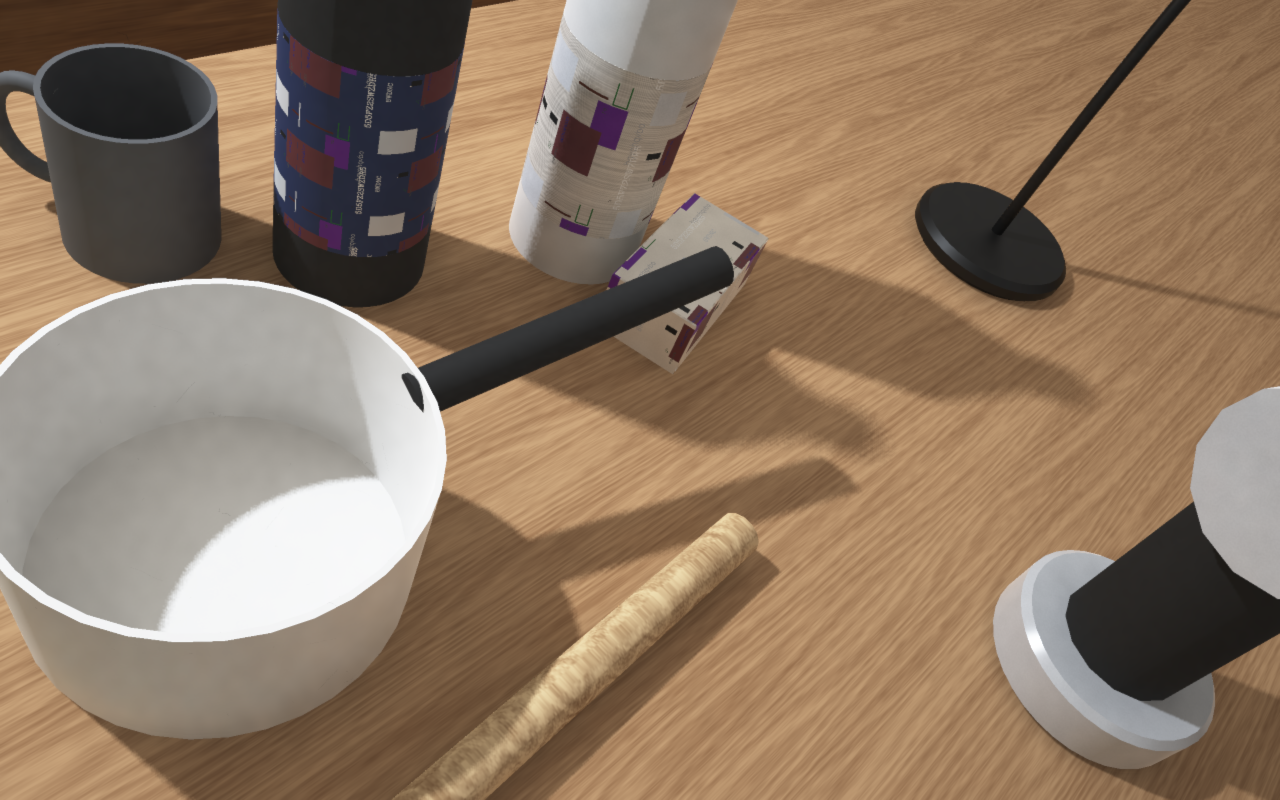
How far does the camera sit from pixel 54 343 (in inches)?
15.05

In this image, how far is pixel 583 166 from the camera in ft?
1.832

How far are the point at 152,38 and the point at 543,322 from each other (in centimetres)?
63.2

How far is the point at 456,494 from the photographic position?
1.631 ft

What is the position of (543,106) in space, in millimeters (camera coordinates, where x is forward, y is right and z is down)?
(563, -56, -172)

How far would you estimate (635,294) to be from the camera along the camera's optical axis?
0.461 m

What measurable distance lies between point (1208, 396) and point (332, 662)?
0.695 m

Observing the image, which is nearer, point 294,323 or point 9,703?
point 9,703

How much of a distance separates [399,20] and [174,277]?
208 millimetres

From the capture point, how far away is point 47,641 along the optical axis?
341 millimetres

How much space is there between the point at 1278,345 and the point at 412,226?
0.756 m

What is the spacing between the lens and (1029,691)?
0.510 m

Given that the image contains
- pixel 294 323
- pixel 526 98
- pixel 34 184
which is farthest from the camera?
pixel 526 98

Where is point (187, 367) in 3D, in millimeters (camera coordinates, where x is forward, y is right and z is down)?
(447, -210, -15)

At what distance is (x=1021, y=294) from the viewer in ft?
2.469

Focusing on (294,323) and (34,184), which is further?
(34,184)

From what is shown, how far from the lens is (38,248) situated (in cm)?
51.6
